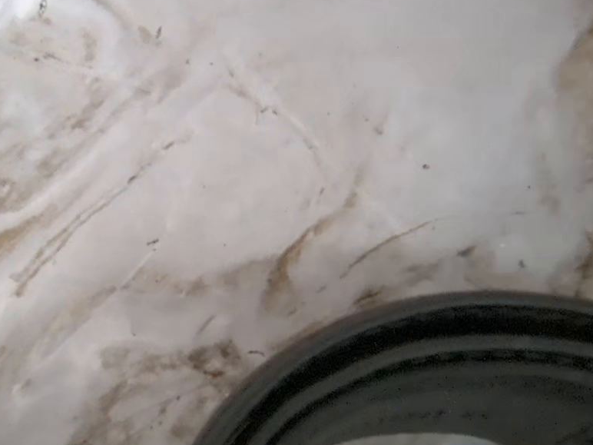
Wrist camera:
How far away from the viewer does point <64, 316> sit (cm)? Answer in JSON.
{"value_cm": 11.5}

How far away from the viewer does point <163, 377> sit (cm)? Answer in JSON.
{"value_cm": 11.1}

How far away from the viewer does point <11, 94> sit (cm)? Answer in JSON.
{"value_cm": 13.9}

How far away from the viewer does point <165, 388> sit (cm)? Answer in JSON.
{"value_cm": 11.0}

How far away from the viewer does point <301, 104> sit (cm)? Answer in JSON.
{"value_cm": 14.2}

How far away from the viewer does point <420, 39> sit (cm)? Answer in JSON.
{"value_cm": 15.1}

